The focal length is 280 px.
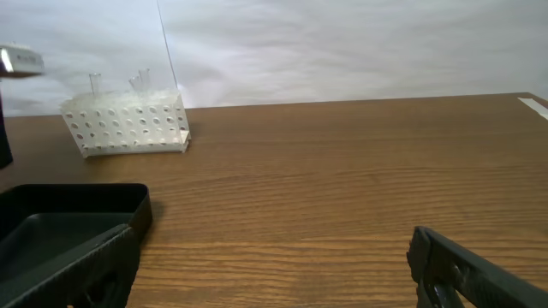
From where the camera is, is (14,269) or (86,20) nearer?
(14,269)

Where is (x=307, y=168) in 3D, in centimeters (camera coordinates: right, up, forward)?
(5.3, -1.7, 42.2)

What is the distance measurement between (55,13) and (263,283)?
62.4 centimetres

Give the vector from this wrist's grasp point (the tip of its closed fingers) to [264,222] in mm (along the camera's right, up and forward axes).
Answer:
(-10, -47, 235)

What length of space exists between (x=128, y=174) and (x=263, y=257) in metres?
0.263

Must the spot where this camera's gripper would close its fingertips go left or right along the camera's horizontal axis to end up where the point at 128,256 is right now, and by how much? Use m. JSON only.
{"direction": "left", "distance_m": 0.049}

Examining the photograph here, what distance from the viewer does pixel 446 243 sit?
0.270ft

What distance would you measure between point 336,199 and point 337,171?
6.3cm

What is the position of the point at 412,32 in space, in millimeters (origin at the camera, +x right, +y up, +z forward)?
(276, 245, 550)

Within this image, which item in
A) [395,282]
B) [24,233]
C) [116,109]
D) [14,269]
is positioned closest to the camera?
[395,282]

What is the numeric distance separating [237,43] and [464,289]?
0.568 meters

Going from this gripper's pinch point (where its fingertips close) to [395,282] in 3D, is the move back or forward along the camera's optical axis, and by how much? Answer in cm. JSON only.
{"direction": "forward", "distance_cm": 16.2}

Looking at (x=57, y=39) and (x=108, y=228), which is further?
(x=57, y=39)

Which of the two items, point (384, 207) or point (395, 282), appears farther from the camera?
point (384, 207)

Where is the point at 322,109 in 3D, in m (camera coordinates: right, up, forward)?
(0.106, 0.102, 0.597)

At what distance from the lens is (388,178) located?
39.4 cm

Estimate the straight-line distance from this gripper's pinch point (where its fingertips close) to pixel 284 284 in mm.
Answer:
190

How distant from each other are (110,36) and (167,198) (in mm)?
388

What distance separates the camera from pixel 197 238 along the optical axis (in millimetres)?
318

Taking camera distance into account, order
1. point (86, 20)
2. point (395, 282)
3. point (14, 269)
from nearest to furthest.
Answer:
point (395, 282)
point (14, 269)
point (86, 20)

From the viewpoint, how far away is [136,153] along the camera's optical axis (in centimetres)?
48.1

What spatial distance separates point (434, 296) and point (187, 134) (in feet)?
1.489

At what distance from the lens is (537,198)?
345 millimetres

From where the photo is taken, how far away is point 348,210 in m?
0.344

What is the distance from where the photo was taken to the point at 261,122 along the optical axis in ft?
1.825

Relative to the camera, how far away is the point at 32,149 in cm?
51.2

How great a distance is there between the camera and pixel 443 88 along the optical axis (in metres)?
0.614
